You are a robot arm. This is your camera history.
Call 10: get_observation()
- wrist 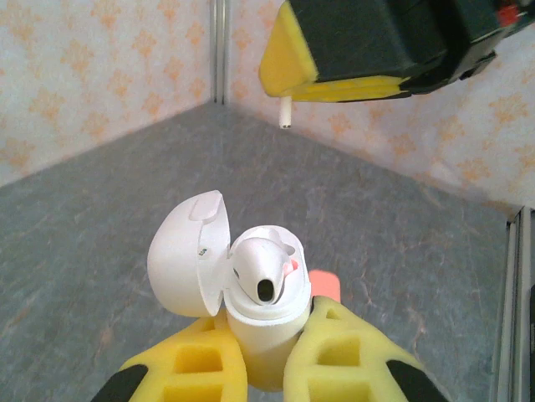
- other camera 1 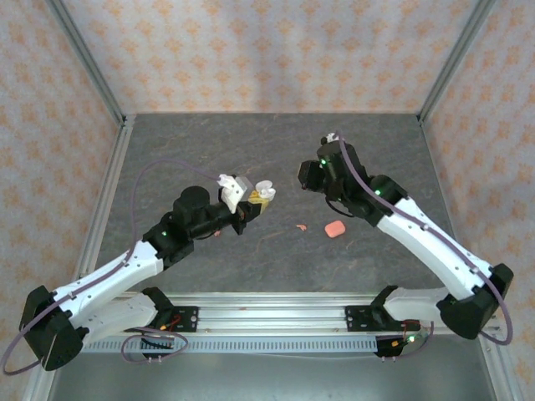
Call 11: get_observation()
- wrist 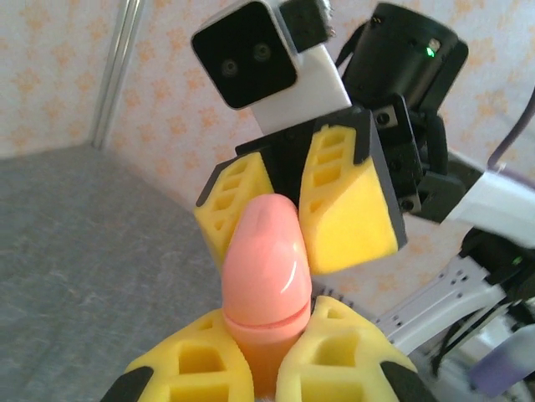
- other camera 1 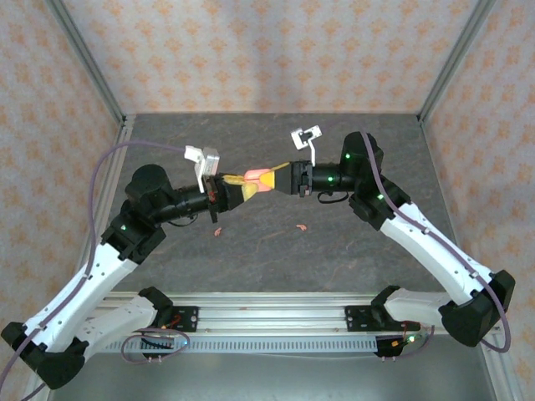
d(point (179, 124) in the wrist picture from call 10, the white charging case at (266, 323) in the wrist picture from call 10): 0.723 meters
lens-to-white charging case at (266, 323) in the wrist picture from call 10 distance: 0.069 meters
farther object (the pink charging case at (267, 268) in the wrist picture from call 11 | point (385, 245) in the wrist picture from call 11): point (385, 245) in the wrist picture from call 11
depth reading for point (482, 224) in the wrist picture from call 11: 0.321 meters
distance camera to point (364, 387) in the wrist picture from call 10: 0.056 meters
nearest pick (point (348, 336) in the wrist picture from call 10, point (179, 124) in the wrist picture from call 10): point (348, 336) in the wrist picture from call 10
